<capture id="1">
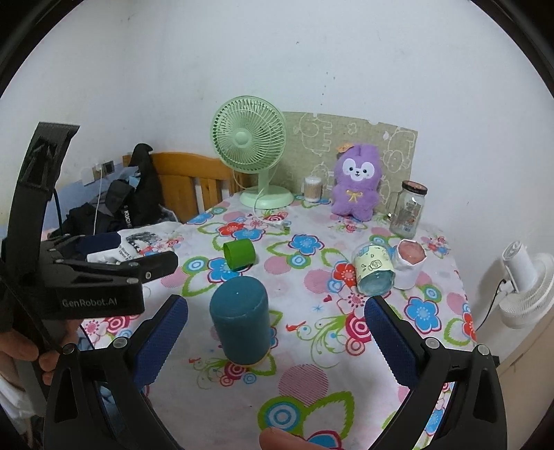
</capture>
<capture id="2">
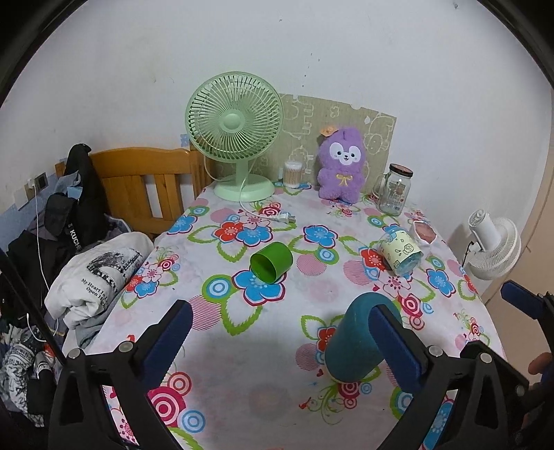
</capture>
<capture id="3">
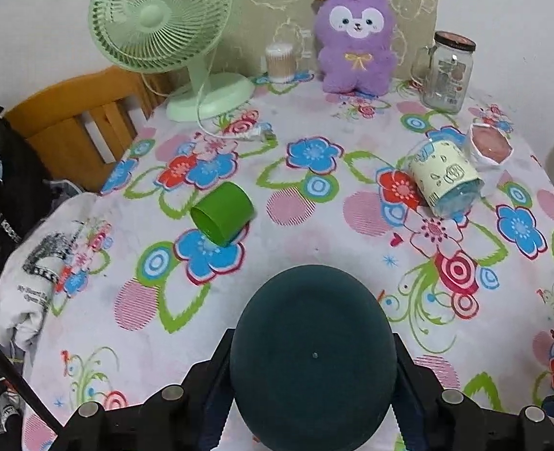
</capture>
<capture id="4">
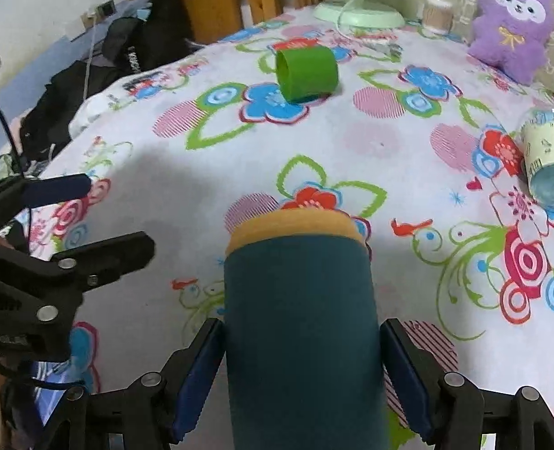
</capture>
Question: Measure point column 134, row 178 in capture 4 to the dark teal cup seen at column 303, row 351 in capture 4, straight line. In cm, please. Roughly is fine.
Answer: 21

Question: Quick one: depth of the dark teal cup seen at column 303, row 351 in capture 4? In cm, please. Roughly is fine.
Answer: 8

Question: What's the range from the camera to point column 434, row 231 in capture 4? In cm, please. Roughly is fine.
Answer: 16

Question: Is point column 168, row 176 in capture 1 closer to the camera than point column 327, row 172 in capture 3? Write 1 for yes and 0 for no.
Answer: 0

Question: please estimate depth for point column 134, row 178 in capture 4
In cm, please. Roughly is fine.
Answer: 22

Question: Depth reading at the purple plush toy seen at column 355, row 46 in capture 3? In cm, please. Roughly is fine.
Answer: 42

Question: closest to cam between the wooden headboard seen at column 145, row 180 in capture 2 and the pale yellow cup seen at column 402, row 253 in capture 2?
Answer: pale yellow cup

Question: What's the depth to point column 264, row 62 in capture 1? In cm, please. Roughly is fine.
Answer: 55

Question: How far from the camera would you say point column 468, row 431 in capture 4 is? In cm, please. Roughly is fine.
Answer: 4

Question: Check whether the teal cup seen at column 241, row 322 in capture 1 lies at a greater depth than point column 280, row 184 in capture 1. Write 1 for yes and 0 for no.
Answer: 0

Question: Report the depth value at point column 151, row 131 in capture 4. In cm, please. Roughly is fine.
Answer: 26

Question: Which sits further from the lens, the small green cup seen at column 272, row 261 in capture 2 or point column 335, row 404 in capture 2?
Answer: small green cup seen at column 272, row 261 in capture 2

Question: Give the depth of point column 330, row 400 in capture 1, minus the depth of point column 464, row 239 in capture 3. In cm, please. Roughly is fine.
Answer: -9

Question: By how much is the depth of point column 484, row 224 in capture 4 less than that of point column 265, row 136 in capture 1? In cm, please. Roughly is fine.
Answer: 32

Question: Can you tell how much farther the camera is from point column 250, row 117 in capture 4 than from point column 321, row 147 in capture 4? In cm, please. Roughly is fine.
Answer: 3

